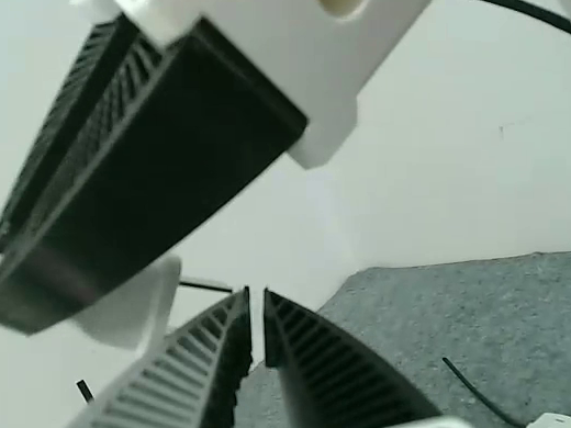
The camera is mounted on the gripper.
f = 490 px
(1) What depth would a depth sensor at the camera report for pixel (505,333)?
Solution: Around 52.3 cm.
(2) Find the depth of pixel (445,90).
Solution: Around 65.9 cm.
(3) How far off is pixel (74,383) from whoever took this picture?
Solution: Around 52.0 cm.
